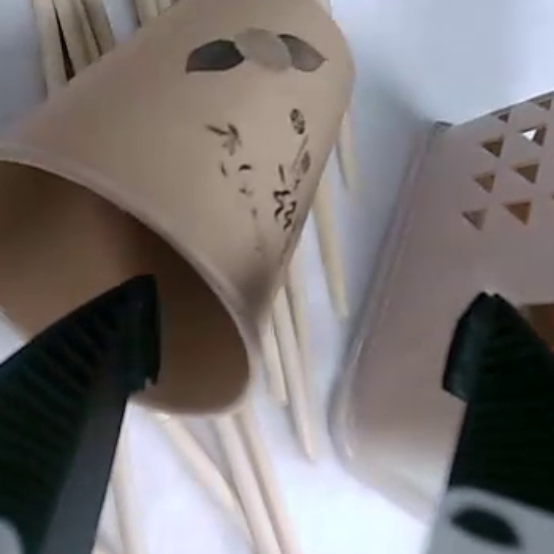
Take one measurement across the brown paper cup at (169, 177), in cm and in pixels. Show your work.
True size ≈ 5.7 cm
Edge pixels: (20, 125), (303, 224)
Apparent size = √((303 - 20)² + (224 - 125)²) = 300 px
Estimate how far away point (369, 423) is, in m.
0.219
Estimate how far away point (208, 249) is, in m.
0.113
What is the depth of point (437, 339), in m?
0.210
